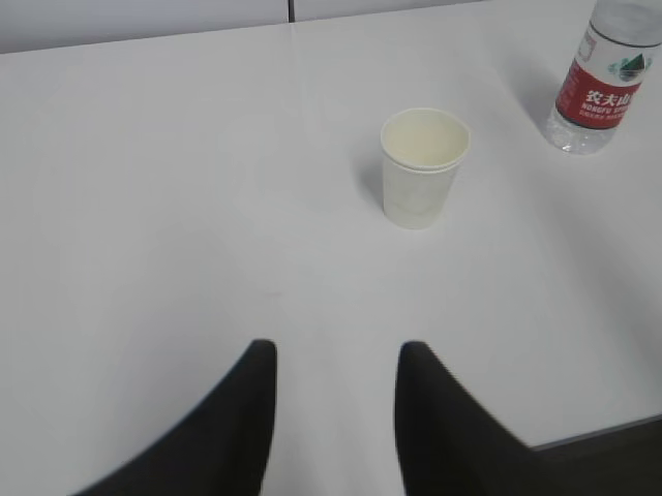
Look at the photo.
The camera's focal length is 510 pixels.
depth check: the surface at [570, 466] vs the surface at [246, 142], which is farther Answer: surface at [246, 142]
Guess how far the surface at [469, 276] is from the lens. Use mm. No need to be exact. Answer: 412
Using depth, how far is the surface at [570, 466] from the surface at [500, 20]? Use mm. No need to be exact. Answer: 573
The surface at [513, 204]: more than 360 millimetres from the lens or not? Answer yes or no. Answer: yes
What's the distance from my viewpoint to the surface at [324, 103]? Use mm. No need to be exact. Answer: 566
